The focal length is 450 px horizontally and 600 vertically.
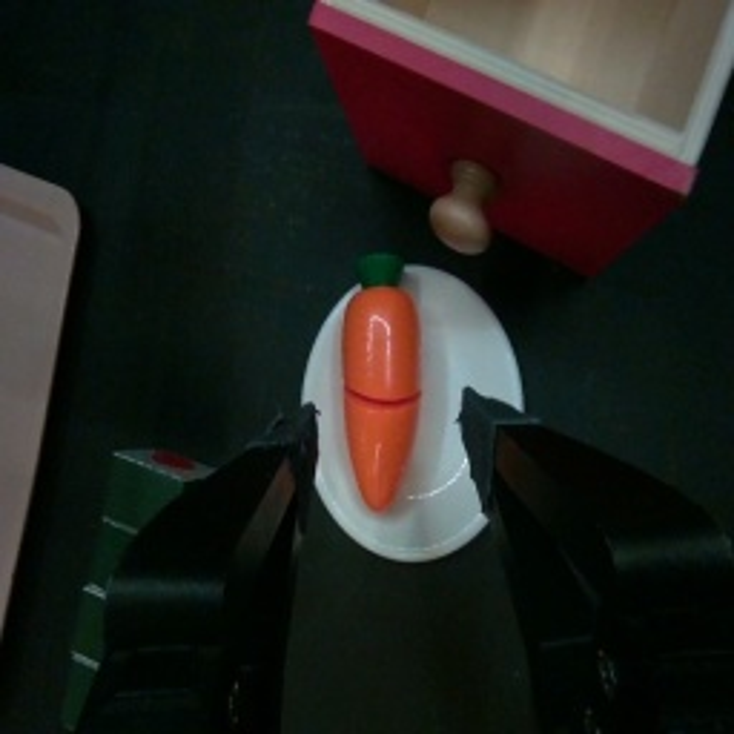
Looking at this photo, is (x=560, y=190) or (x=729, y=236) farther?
(x=729, y=236)

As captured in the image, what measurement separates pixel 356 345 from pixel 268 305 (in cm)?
6.4

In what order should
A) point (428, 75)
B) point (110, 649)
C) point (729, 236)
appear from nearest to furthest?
1. point (110, 649)
2. point (428, 75)
3. point (729, 236)

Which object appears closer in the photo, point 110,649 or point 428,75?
point 110,649

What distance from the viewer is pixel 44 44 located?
261 millimetres

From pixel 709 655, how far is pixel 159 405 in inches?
8.83

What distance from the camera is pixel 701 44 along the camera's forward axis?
0.406 ft

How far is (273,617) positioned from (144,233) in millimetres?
189

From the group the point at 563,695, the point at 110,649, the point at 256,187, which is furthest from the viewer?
the point at 256,187

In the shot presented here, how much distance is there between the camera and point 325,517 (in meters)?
0.21

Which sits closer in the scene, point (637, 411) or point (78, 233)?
point (637, 411)

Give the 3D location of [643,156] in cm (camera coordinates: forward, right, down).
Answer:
(11.2, 7.0, -4.0)

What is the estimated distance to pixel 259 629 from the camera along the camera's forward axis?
104mm

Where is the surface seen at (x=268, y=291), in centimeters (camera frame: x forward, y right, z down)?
(22.0, -4.8, -2.8)

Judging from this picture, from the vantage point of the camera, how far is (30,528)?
0.775 ft

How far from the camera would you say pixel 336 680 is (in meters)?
0.20

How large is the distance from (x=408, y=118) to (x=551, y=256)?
0.279 feet

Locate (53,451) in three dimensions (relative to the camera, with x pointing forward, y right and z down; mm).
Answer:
(237, -167, 33)

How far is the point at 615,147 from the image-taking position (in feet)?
0.37

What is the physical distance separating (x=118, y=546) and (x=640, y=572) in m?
0.19

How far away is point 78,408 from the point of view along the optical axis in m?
0.24

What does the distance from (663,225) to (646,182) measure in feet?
0.31

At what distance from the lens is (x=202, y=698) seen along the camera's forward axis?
6.6 centimetres
